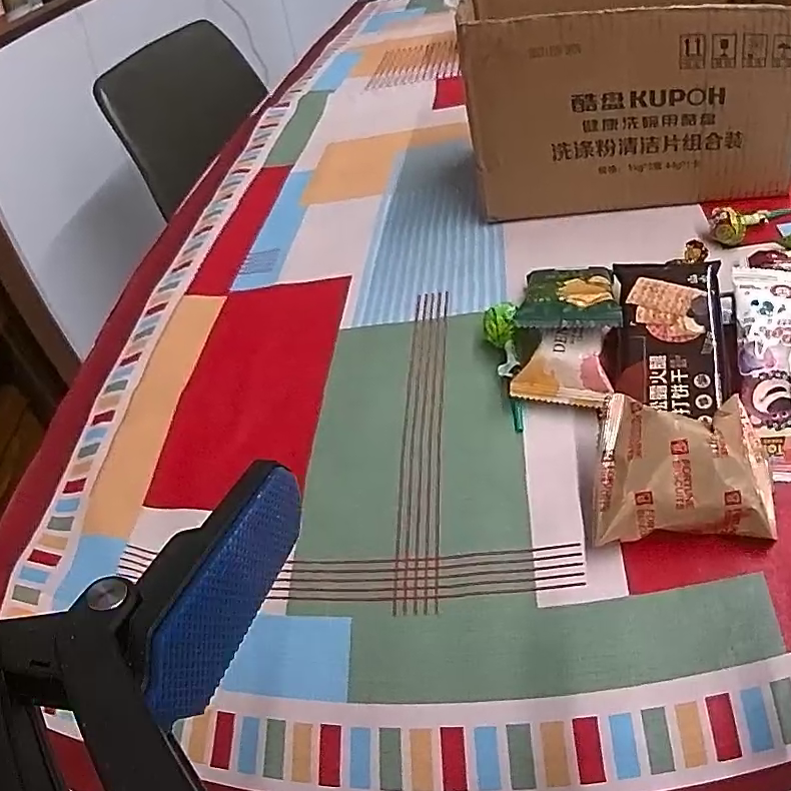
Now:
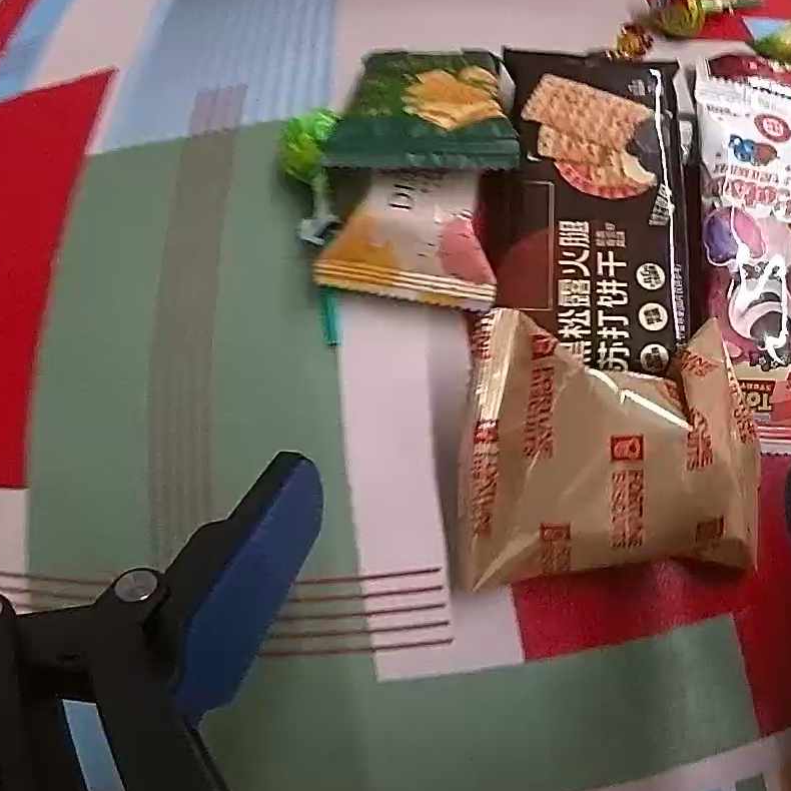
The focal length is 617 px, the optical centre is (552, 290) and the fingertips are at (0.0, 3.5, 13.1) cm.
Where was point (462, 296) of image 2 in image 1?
[595, 401]
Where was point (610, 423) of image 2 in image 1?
[671, 436]
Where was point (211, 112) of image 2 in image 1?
[428, 308]
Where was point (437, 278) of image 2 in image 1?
[580, 391]
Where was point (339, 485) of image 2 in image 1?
[522, 501]
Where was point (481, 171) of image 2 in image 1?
[603, 330]
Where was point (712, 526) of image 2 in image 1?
[733, 495]
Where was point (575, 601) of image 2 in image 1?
[660, 556]
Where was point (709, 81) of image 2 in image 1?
[743, 270]
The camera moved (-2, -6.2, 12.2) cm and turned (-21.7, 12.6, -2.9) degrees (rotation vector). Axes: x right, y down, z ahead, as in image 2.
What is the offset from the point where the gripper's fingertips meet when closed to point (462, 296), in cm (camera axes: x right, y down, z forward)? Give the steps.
In image 1: (595, 401)
Lens distortion: small
Without the rotation = (595, 401) rotated by (21.7, -12.6, 2.9) degrees = (457, 162)
Shift in y = 162 - 296 = -134 px
Pixels from centre = 162 - 290 = -128 px
Depth = (focal length * move down - pixels from centre * move ahead) / shift = (617 * (-6.2) - (-128) * 12.2) / (-134) = (-3825.4 - (-1561.6)) / (-134) = -2263.8 / (-134) = 16.9 cm
Right of the camera = (x - centre x) * depth / focal length = (462 - 552) * 16.9 / 617 = -2.5 cm
Down from the camera = (y - centre y) * depth / focal length = (296 - 290) * 16.9 / 617 = 0.2 cm
Offset = (right, down, depth) - fingertips = (-2.5, 0.2, 16.9) - (0.0, 3.5, 13.1) = (-2.5, -3.3, 3.8) cm
Is that point where the fingertips would close? no
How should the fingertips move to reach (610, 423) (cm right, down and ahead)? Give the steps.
In image 1: (671, 436)
Lens distortion: small
Without the rotation = (671, 436) rotated by (21.7, -12.6, 2.9) degrees = (530, 200)
Shift in y = 200 - 423 = -223 px
Pixels from centre = 200 - 290 = -90 px
Depth = (focal length * move down - pixels from centre * move ahead) / shift = (617 * (-6.2) - (-90) * 12.2) / (-223) = (-3825.4 - (-1098)) / (-223) = -2727.4 / (-223) = 12.2 cm
Right of the camera = (x - centre x) * depth / focal length = (610 - 552) * 12.2 / 617 = 1.1 cm
Down from the camera = (y - centre y) * depth / focal length = (423 - 290) * 12.2 / 617 = 2.6 cm
Offset = (right, down, depth) - fingertips = (1.1, 2.6, 12.2) - (0.0, 3.5, 13.1) = (1.1, -0.9, -0.9) cm
Is that point where the fingertips would close? yes
